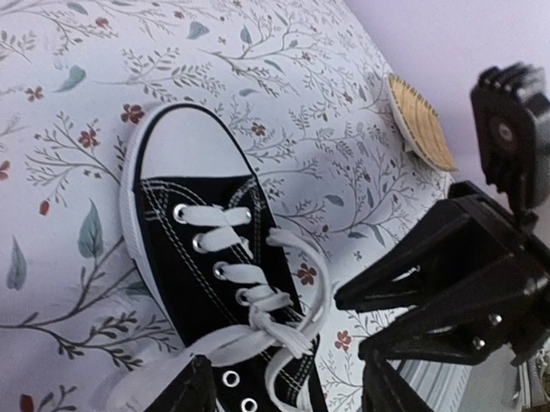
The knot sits 3.2 centimeters from the gripper's fingertips.
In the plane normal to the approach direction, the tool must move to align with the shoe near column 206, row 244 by 3.8 centimeters to the left and 1.4 centimeters up.
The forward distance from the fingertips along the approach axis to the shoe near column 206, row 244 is 5.8 centimeters.
